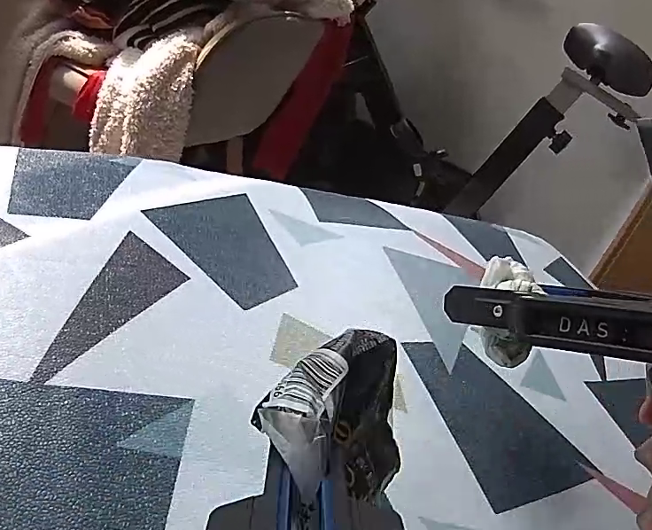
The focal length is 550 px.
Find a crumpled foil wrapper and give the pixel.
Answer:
[337, 416]

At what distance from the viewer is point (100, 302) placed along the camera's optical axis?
29.6 centimetres

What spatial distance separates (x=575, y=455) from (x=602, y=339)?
0.625 feet

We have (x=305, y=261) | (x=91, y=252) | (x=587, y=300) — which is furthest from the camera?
(x=305, y=261)

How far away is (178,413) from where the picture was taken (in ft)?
0.829

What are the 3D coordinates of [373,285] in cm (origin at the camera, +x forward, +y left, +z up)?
(42.8, -3.7, -1.6)

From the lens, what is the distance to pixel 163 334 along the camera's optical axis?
29.5 centimetres

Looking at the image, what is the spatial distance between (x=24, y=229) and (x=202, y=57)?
1.521 feet

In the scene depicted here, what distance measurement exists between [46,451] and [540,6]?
1394mm

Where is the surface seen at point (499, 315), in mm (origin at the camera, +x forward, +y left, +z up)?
(248, -82, -23)

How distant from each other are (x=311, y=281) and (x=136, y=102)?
1.481ft

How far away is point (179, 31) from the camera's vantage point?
0.740m

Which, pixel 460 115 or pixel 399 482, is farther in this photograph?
pixel 460 115

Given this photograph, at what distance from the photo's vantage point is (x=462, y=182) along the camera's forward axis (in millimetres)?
1166

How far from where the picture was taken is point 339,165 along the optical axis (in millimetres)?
1295

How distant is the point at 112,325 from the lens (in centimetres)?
28.4

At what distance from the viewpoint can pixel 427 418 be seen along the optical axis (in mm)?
318

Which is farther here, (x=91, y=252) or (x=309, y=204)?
(x=309, y=204)
